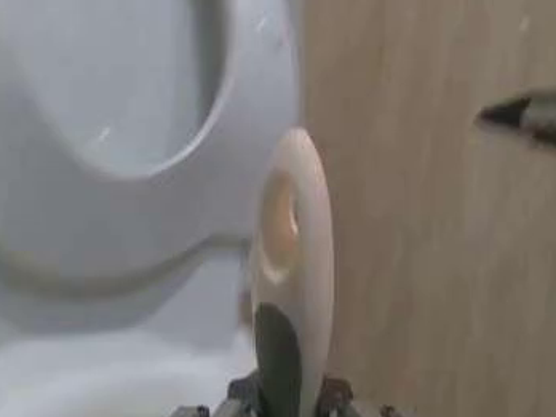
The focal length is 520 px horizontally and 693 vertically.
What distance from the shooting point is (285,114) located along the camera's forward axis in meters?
0.502

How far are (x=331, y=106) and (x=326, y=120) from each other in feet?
0.063

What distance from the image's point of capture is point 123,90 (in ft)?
1.497

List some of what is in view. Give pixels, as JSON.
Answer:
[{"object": "pale handle", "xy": [286, 258]}]

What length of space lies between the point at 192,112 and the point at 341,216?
412mm

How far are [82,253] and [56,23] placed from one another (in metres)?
0.140

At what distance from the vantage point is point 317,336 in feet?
0.501

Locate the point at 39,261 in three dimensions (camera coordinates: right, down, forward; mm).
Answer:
(-174, 29, 374)

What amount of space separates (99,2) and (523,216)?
52.9 centimetres

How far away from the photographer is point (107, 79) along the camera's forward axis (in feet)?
1.465

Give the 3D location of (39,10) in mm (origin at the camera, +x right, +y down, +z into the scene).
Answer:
(-185, -115, 402)

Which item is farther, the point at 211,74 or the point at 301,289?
the point at 211,74

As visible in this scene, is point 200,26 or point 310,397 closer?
point 310,397

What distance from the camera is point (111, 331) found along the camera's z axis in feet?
1.463

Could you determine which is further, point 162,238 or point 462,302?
point 462,302

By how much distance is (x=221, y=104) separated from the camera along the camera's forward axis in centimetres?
44.6

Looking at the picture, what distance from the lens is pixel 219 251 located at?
0.502m

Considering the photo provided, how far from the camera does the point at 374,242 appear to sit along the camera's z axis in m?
0.791
